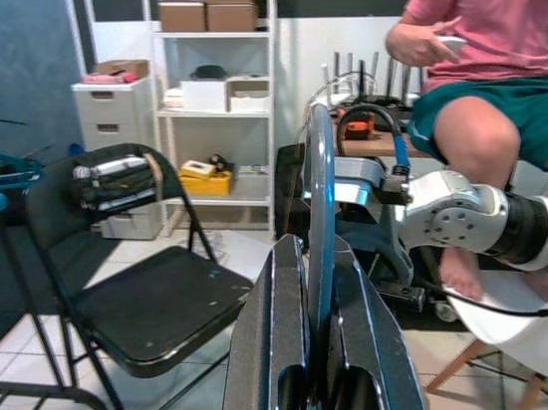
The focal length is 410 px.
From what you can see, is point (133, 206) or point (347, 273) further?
point (133, 206)

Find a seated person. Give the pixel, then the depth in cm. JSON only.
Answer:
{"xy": [490, 68], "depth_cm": 97.3}

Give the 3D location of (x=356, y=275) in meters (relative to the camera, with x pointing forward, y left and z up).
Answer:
(0.086, -0.017, -0.015)

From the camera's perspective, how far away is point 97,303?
3.063 ft

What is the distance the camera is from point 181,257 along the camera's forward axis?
1.15 metres

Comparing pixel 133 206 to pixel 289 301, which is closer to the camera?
pixel 289 301

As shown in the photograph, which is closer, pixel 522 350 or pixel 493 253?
pixel 493 253

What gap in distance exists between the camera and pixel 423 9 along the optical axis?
970 millimetres

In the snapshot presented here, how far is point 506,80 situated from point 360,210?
0.93 metres

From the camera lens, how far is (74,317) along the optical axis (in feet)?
2.81

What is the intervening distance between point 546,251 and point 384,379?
35.3cm

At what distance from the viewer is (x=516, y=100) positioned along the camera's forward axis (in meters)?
0.95

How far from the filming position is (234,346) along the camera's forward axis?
7.4cm

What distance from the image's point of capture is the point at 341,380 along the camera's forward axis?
6.7 cm

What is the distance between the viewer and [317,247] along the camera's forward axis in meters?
0.07

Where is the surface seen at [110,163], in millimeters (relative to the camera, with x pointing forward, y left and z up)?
(989, 406, 103)

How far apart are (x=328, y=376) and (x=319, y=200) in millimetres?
31

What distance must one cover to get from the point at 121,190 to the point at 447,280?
0.83 m
